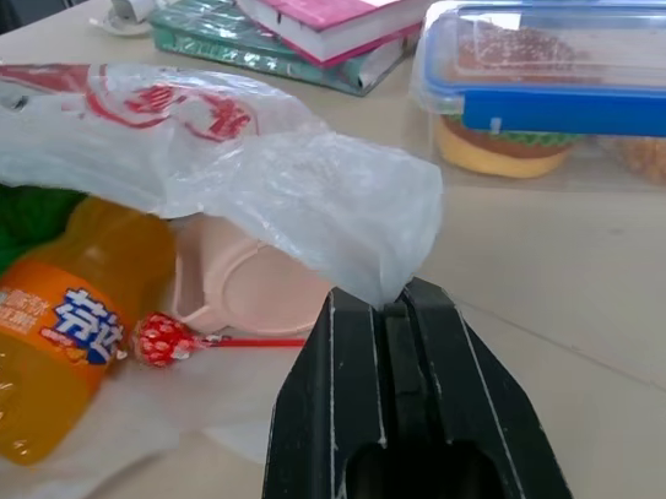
(1) Estimate the camera's range to the orange bottle seen at (36, 327). I need it in centimeters.
Solution: The distance from the camera to the orange bottle seen at (36, 327) comes out to 18 centimeters.
(2) More than 9 centimeters between the camera and the spot at pixel (225, 389)? Write 1 for yes and 0 for no.
Solution: 1
(3) 13 centimeters — is the spot at pixel (157, 467) closer than that to the camera? Write 1 for yes and 0 for no.
Solution: 0
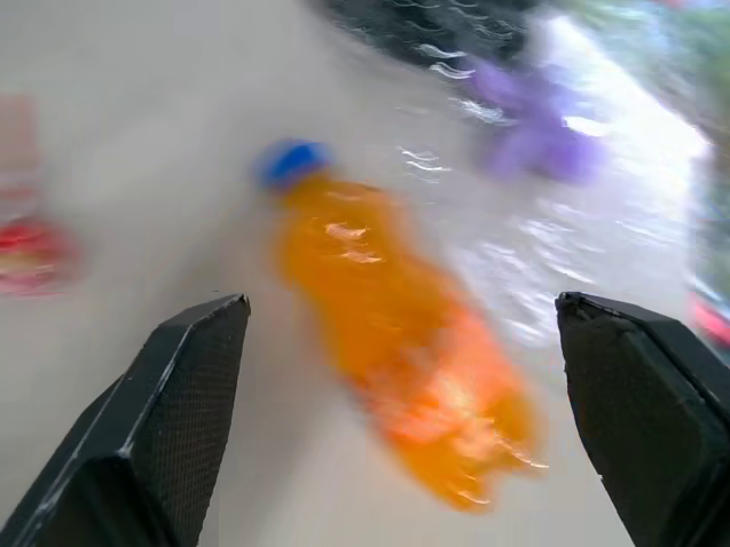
(4) Estimate the camera's range to the spot at pixel (220, 428). I need it in centimeters.
Solution: The distance from the camera to the spot at pixel (220, 428) comes out to 8 centimeters.
(5) More than 4 centimeters between the camera and the spot at pixel (228, 415)? Write 1 for yes and 0 for no.
Solution: 1
(6) 3 centimeters — is the spot at pixel (191, 330) closer than that to the camera? Write 1 for yes and 0 for no.
Solution: 0
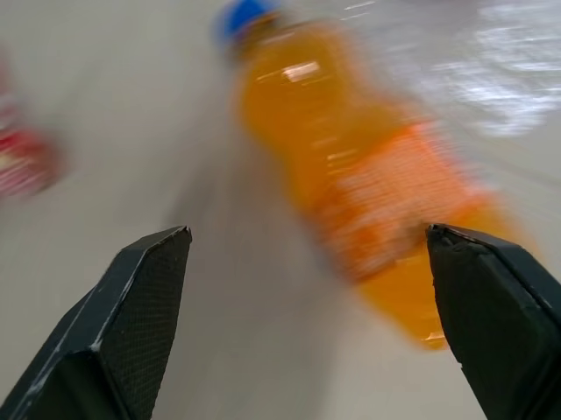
(7) Estimate the camera's range to the spot at pixel (335, 372). I need it in centimeters.
Solution: The distance from the camera to the spot at pixel (335, 372) comes out to 12 centimeters.
(8) More than 8 centimeters between the camera and the spot at pixel (246, 36)? Write 1 for yes and 0 for no.
Solution: 1
(9) 5 centimeters — is the orange drink bottle seen at (368, 184) closer than that to the camera? Write 1 for yes and 0 for no.
Solution: 0
